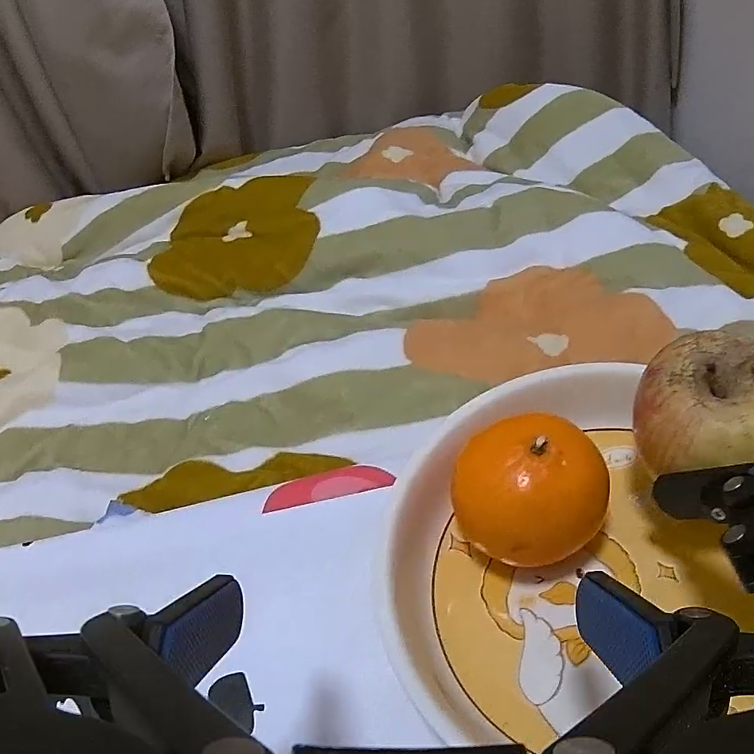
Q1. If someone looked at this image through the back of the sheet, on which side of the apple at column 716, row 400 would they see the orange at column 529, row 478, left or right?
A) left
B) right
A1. B) right

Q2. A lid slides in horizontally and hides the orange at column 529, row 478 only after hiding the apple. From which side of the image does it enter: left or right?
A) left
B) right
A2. B) right

